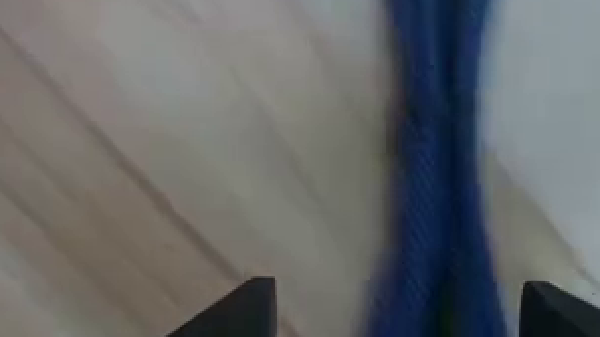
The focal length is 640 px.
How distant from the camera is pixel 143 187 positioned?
0.13 m

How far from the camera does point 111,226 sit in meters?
0.13

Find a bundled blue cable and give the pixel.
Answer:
(438,234)

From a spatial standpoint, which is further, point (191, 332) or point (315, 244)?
point (315, 244)

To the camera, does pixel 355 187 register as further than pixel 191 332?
Yes

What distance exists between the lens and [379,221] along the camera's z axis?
0.13 meters

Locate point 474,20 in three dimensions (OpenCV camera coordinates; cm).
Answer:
(3.3, -2.8, 12.1)

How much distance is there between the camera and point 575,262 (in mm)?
132

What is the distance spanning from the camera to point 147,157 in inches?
5.21

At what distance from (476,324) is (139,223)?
0.07 metres

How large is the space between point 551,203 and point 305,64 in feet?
0.19

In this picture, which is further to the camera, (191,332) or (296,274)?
(296,274)

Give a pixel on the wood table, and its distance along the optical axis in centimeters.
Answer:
[64, 115], 13.2 centimeters

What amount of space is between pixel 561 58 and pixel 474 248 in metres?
0.04

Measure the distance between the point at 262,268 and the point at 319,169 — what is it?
2.4cm

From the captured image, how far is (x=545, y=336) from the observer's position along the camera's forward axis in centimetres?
9.2

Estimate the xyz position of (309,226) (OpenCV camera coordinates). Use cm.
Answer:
(0.2, 1.2, 13.3)

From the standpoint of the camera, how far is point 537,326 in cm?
9.6

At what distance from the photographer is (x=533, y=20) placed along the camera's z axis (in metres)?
0.13
